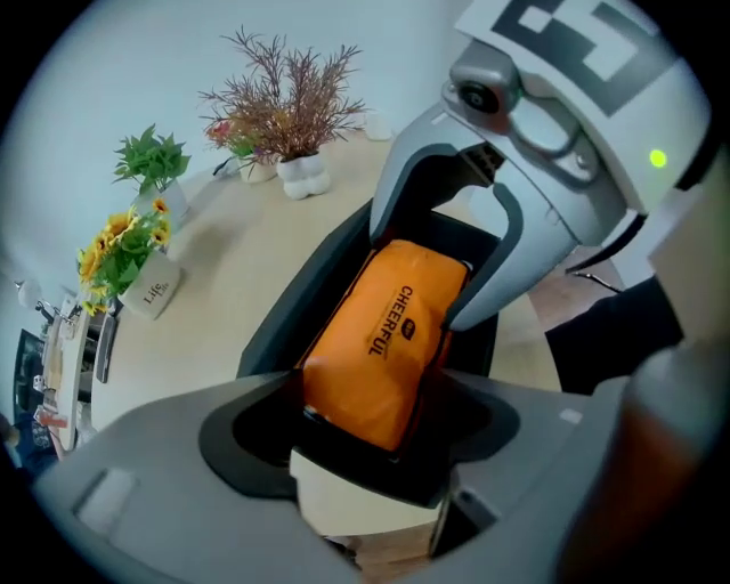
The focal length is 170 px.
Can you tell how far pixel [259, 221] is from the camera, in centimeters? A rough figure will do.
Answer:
approx. 28 cm
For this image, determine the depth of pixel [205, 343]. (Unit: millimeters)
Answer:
approx. 180 mm
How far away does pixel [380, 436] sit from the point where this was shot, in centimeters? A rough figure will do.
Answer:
approx. 9 cm
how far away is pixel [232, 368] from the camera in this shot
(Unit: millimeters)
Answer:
approx. 167 mm
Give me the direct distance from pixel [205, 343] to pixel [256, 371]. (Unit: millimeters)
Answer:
approx. 164 mm
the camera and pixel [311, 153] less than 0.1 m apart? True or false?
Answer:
false
